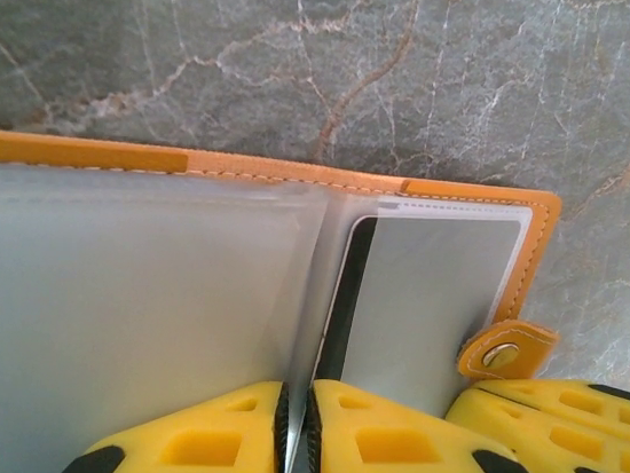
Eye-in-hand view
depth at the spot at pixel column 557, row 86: 11.6 cm.
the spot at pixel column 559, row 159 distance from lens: 12.7 cm.
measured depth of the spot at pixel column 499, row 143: 11.1 cm.
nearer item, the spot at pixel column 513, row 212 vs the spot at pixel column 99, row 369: The spot at pixel column 99, row 369.
